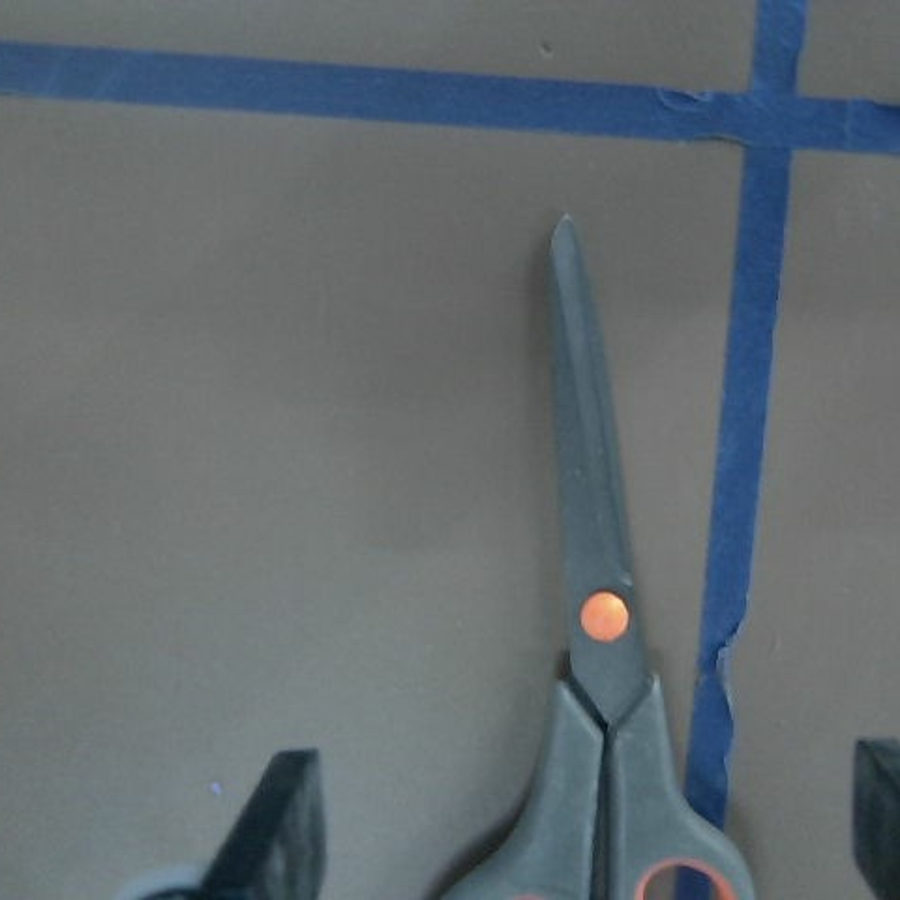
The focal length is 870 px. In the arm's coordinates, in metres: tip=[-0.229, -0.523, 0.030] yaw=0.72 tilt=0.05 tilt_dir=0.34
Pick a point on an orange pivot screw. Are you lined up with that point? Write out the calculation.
Orange pivot screw: at (602, 614)
Spot straight below the gripper: (569, 711)
Offset right in the image ≈ 0.008 m
Offset up in the image ≈ 0.021 m
Image right, in the arm's axes = (cos(yaw), sin(yaw)) = (cos(0.72), sin(0.72)) = (0.752, 0.659)
Image up, in the arm's axes = (-sin(yaw), cos(yaw)) = (-0.659, 0.752)
Move = offset right × image right + offset up × image up = 0.008 × (0.752, 0.659) + 0.021 × (-0.659, 0.752) = (-0.008, 0.021) m
Target = tip + move = (-0.229, -0.523) + (-0.008, 0.021) = (-0.237, -0.502) m
Length of the move = √((-0.008)² + 0.021²) = 0.022 m
Lined up (within 0.02 m)? 0.022 ≥ 0.02, so no
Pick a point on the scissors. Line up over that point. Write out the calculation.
Scissors: at (608, 820)
Spot straight below the gripper: (569, 711)
Offset right in the image ≈ 0.009 m
Offset up in the image ≈ -0.026 m
Image right, in the arm's axes = (cos(yaw), sin(yaw)) = (cos(0.72), sin(0.72)) = (0.752, 0.659)
Image up, in the arm's axes = (-sin(yaw), cos(yaw)) = (-0.659, 0.752)
Move = offset right × image right + offset up × image up = 0.009 × (0.752, 0.659) + (-0.026) × (-0.659, 0.752) = (0.024, -0.014) m
Target = tip + move = (-0.229, -0.523) + (0.024, -0.014) = (-0.205, -0.537) m
Length of the move = √(0.024² + (-0.014)²) = 0.028 m
Already lined up (within 0.02 m)? 0.028 ≥ 0.02, so no
